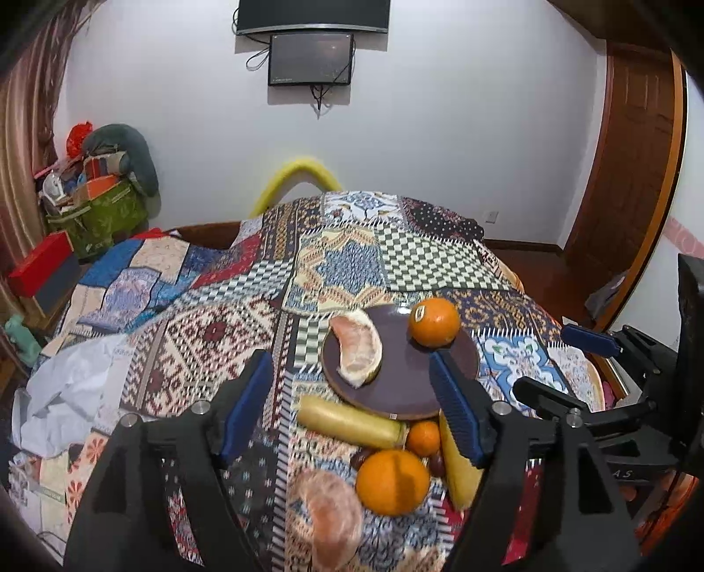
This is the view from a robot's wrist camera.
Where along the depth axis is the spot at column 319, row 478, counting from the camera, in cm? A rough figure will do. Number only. 19
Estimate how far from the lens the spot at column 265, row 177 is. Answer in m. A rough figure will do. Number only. 1.33
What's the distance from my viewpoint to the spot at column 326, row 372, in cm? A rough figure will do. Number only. 29
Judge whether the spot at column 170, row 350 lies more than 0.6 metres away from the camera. No.
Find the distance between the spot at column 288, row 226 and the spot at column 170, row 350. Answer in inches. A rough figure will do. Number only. 16
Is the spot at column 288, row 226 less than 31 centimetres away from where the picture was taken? No.
